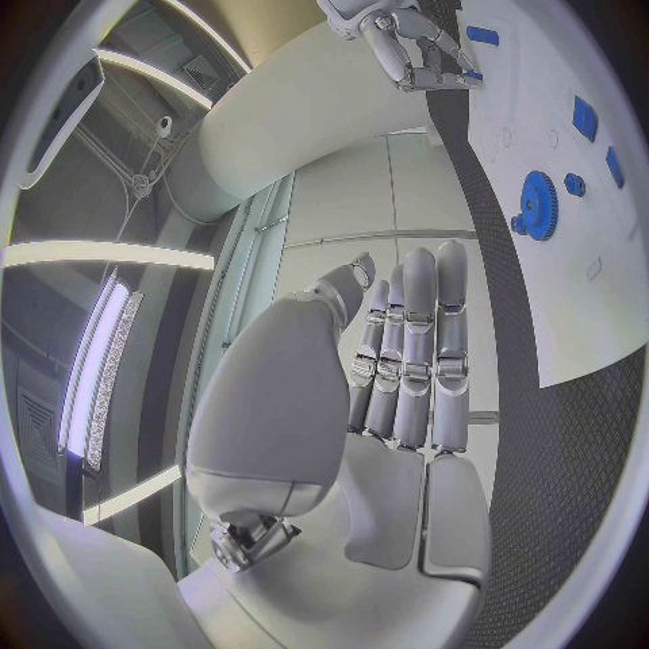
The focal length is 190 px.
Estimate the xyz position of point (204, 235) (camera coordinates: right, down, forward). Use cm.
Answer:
(-140.6, -82.8, 173.9)

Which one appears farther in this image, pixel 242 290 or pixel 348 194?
pixel 242 290

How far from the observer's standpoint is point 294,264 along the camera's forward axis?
132.9cm

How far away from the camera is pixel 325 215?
137.2 centimetres

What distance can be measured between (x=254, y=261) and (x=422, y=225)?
1.612 meters

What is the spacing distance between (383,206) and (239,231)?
146.1cm

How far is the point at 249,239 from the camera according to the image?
1890 mm

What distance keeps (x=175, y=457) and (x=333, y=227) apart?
6.519 ft

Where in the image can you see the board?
(594, 310)

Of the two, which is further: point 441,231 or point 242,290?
point 242,290

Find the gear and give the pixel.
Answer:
(540,204)

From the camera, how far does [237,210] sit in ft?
5.561

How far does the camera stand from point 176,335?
55.09 inches

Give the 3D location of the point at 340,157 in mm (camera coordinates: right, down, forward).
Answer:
(105, -1199, 1378)

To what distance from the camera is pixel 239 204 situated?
5.634 ft

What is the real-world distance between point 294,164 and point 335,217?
1.650 ft

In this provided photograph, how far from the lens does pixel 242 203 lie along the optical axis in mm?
1754

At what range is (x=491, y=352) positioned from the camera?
74.8 centimetres
